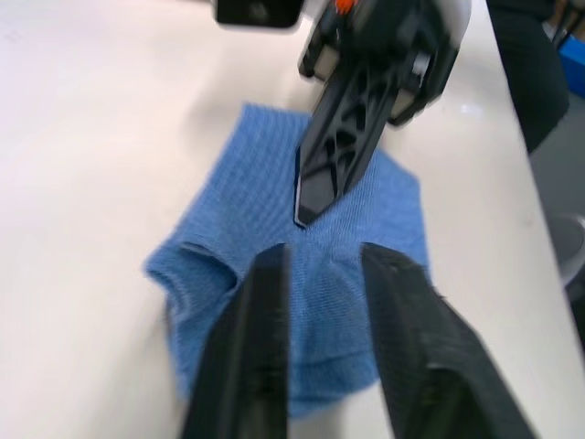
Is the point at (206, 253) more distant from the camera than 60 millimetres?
Yes
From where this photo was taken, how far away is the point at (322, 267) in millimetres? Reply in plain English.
In camera coordinates, the point at (322, 267) has a depth of 132 millimetres.
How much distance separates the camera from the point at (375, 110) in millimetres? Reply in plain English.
The point at (375, 110) appears at a camera distance of 154 millimetres.
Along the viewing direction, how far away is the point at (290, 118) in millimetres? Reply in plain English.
In camera coordinates, the point at (290, 118) has a depth of 158 millimetres.
